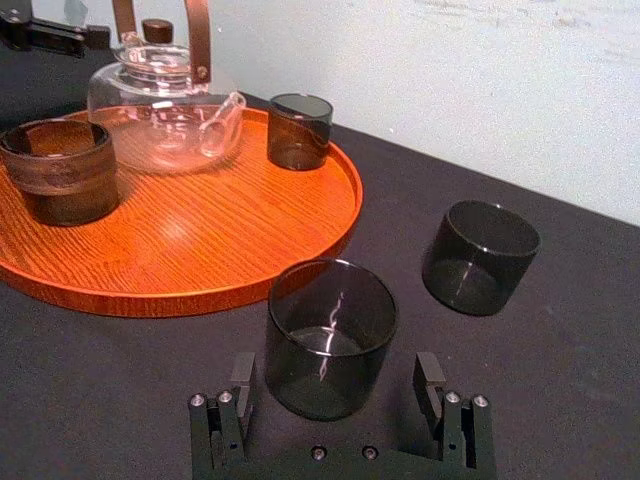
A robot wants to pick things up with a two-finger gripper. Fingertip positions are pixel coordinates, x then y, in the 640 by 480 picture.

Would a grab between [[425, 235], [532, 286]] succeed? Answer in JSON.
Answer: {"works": true}

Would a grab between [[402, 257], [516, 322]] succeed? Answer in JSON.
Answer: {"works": false, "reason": "slips"}

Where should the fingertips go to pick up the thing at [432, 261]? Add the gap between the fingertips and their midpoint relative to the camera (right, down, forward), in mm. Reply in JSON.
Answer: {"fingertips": [[422, 233], [538, 282]], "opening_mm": 87, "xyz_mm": [115, 8, 290]}

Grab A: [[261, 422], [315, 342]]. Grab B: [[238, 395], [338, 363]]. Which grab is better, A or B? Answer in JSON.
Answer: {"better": "A", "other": "slips"}

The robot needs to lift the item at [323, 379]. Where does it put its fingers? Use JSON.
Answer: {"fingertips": [[243, 367], [390, 402]]}

